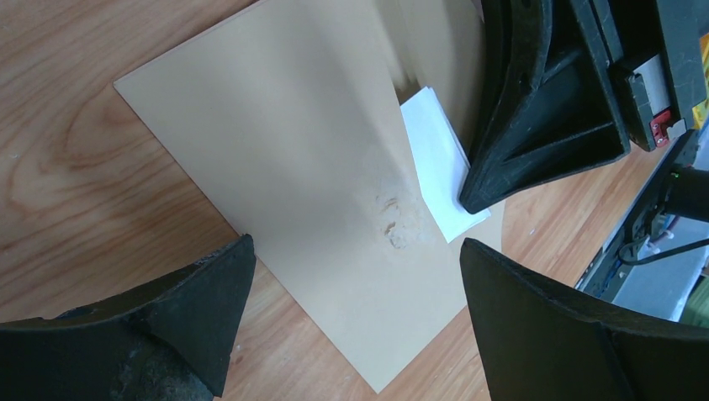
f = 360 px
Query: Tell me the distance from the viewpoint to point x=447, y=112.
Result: About 7.7in.
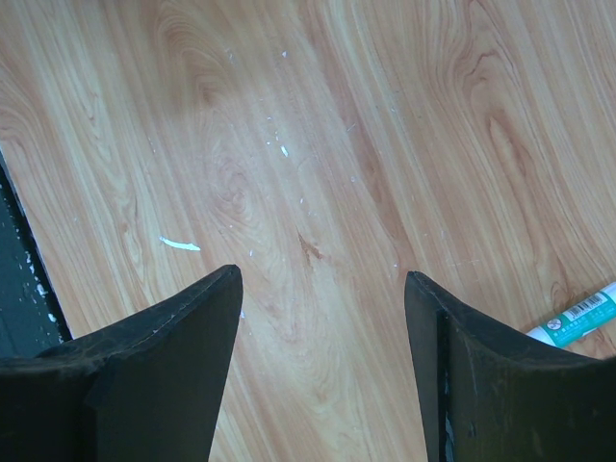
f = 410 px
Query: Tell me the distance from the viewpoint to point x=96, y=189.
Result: About 13.0in.
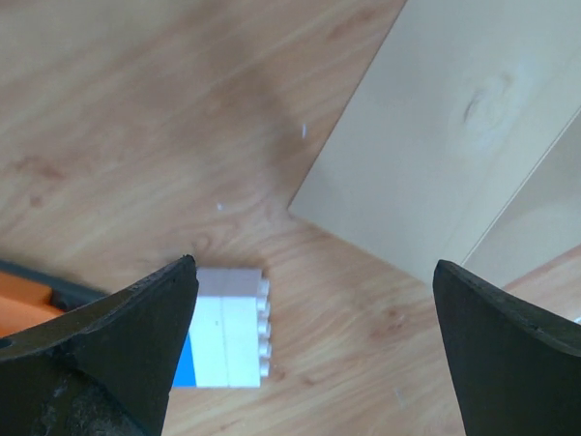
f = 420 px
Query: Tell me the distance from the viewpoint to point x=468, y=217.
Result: About 9.3in.
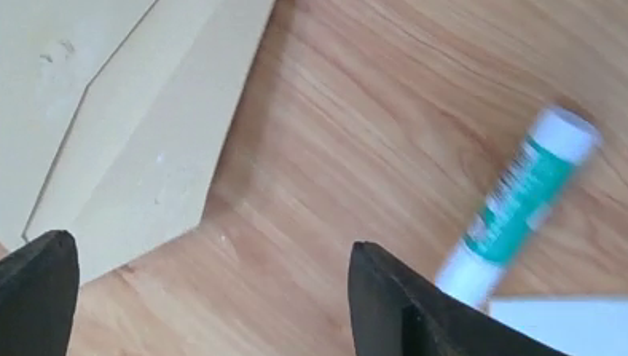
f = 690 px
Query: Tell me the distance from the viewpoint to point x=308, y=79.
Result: About 11.0in.
